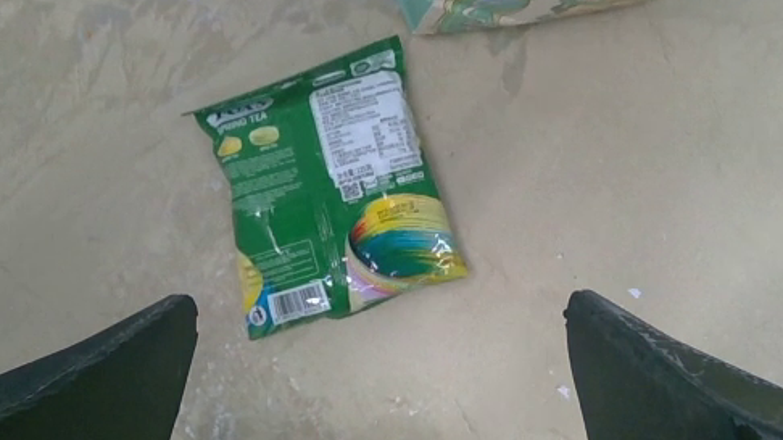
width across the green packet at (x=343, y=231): 12 cm
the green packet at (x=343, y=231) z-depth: 37 cm
